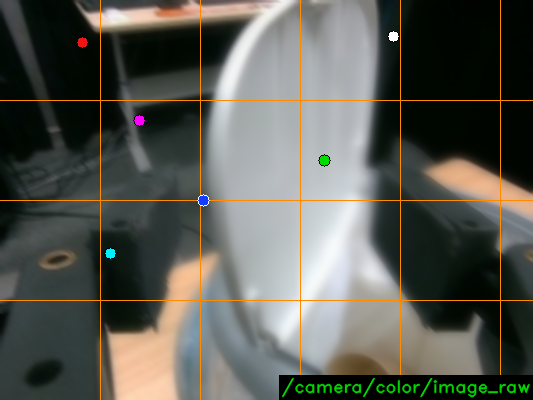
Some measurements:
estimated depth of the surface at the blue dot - 1718 mm.
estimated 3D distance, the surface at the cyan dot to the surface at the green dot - 141 mm.
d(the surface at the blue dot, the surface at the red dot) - 1016 mm.
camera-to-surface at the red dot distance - 1776 mm.
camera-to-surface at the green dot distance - 196 mm.
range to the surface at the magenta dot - 2154 mm.
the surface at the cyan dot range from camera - 74 mm.
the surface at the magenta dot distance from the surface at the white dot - 1474 mm.
